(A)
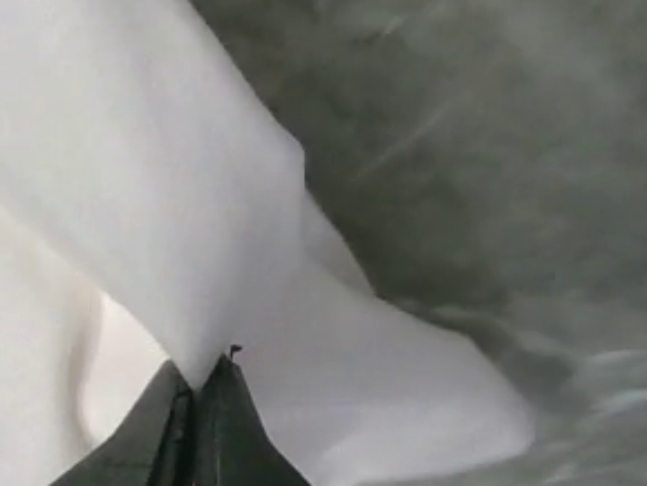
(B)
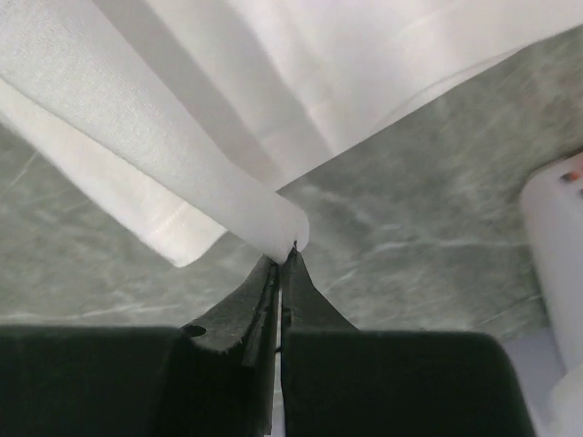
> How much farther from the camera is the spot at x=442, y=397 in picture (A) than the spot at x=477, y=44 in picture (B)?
75 mm
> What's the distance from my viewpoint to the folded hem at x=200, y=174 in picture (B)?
125 mm
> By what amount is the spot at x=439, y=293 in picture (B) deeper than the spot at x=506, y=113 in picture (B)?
93 mm
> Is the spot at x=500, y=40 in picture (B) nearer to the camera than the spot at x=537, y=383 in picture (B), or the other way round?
The spot at x=500, y=40 in picture (B)
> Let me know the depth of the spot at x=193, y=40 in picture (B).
136 mm
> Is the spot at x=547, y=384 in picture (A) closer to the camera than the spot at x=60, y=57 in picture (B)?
No
